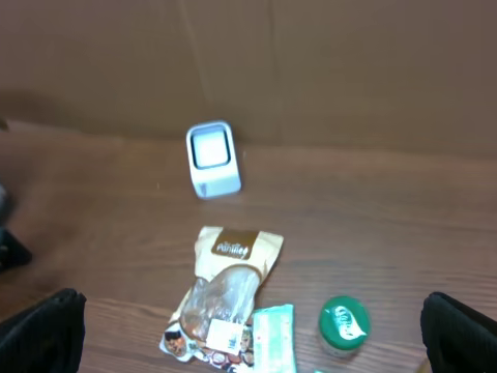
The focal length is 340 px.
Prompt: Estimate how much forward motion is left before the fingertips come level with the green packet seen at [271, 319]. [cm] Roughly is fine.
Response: ~30 cm

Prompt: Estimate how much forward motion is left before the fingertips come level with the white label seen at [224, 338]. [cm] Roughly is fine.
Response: ~28 cm

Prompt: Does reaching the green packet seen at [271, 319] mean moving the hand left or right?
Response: right

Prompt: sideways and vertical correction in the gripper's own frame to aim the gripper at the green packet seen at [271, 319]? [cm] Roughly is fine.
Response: right: 1 cm, down: 32 cm

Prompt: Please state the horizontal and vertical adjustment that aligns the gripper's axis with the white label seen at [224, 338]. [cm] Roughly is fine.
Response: left: 5 cm, down: 33 cm

